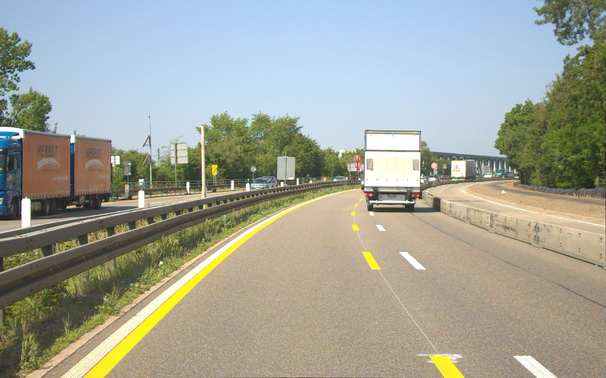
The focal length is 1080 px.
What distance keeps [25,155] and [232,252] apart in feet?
91.9

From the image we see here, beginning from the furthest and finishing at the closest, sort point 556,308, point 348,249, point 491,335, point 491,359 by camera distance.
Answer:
point 348,249, point 556,308, point 491,335, point 491,359

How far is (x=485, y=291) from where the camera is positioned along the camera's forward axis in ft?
48.3

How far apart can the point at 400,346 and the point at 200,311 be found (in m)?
3.29

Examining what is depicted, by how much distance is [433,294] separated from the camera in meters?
14.4

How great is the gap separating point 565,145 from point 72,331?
209ft

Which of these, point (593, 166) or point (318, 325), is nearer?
point (318, 325)

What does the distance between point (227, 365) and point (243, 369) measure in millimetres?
252

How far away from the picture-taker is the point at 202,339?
10.2 meters

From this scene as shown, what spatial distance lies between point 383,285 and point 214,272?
3195 mm

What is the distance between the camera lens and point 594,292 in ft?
47.4

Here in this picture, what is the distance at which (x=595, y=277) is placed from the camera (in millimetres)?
16661

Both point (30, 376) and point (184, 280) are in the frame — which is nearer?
point (30, 376)

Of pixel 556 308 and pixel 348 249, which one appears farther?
pixel 348 249

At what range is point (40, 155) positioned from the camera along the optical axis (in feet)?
163

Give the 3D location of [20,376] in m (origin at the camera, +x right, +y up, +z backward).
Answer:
(-2.11, -1.44, -8.13)

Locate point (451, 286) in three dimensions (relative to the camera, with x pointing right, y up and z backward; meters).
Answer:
(2.12, -1.42, -15.19)

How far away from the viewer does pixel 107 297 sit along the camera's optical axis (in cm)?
1318

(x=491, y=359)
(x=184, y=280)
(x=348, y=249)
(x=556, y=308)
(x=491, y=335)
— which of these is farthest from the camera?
(x=348, y=249)

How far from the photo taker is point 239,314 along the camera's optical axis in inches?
478

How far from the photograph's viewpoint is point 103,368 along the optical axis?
8692 millimetres

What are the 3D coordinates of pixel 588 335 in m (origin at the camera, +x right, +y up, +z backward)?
(2.83, -1.47, -10.65)

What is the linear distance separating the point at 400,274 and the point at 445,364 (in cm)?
840
